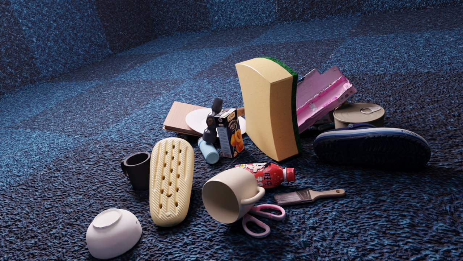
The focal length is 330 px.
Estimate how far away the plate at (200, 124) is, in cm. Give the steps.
Edges: (185, 121), (245, 121)
Real size parallel to the image plane ≈ 19.9 cm
Size in the image = 245 - 185 = 60 px
Distance from the camera = focal length · real size / size in the image = 330 · 19.9 / 60 = 109.4 cm
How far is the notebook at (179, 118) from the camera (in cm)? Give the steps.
Edges: (162, 127), (202, 135)
Real size parallel to the image plane ≈ 13.9 cm
Size in the image = √((202 - 162)² + (135 - 127)²) = 41 px
Distance from the camera = focal length · real size / size in the image = 330 · 13.9 / 41 = 111.9 cm
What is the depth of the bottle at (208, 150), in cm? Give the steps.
Edges: (201, 137), (215, 163)
Real size parallel to the image plane ≈ 8.7 cm
Size in the image = √((215 - 201)² + (163 - 137)²) = 30 px
Distance from the camera = focal length · real size / size in the image = 330 · 8.7 / 30 = 95.7 cm
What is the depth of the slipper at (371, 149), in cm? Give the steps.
Edges: (314, 140), (430, 153)
Real size parallel to the image plane ≈ 27.6 cm
Size in the image = √((430 - 314)² + (153 - 140)²) = 117 px
Distance from the camera = focal length · real size / size in the image = 330 · 27.6 / 117 = 77.8 cm
